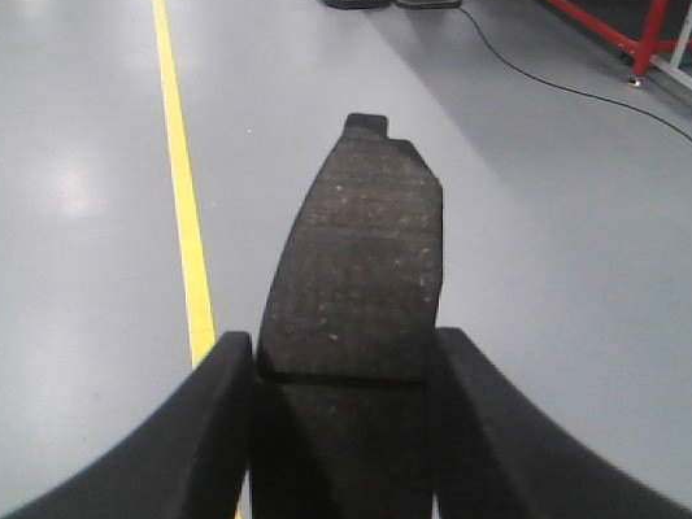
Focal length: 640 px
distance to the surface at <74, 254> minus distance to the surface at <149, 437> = 5.1 feet
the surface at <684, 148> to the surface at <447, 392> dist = 8.2 feet
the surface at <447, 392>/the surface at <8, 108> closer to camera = the surface at <447, 392>
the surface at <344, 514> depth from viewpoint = 0.4 feet
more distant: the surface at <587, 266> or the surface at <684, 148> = the surface at <684, 148>
